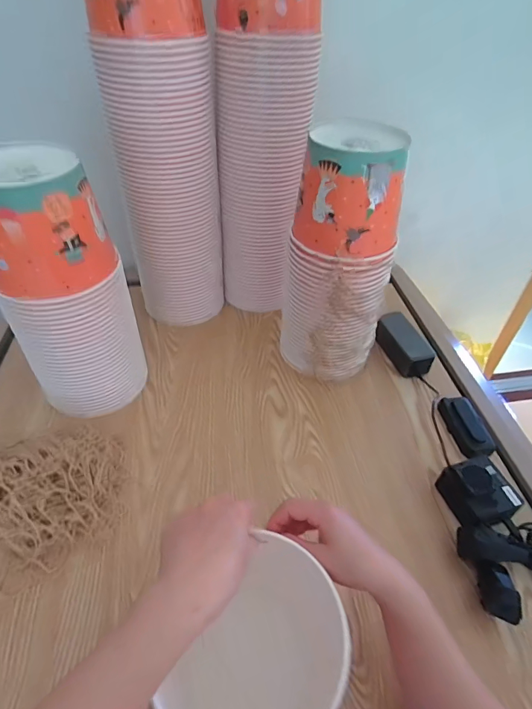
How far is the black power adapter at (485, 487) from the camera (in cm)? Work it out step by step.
Endpoints: (456, 463), (499, 522)
Actual size ≈ 9.7 cm
Size in the image = √((499 − 456)² + (522 − 463)²) = 73 px
Focal length ≈ 400 px
Distance = focal length × actual size ÷ size in the image = 400 × 9.7 ÷ 73 = 53.2 cm
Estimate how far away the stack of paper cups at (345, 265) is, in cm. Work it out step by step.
Endpoints: (364, 121), (319, 378)
Actual size ≈ 40.2 cm
Size in the image = √((364 − 319)² + (378 − 121)²) = 261 px
Distance = focal length × actual size ÷ size in the image = 400 × 40.2 ÷ 261 = 61.6 cm
